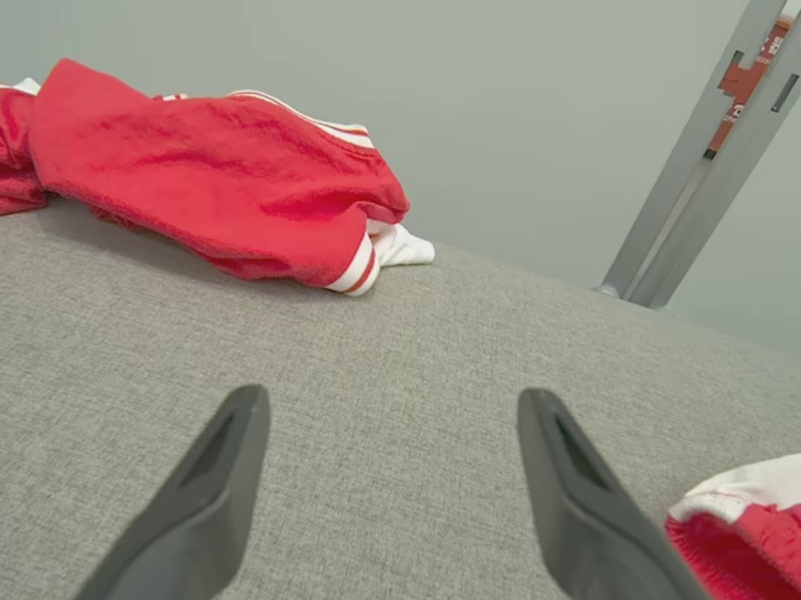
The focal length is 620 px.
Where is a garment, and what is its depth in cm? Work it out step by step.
Pixel: (264, 183)
Endpoints: (35, 114), (429, 244)
Span in the image = √((429 - 35)² + (244 - 114)²) = 415 px
Real span ≈ 22.0 cm
Depth = focal length × real span / span in the image = 620 × 22.0 / 415 = 32.9 cm
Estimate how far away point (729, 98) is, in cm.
58.6
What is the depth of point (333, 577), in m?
0.192
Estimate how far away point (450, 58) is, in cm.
61.3
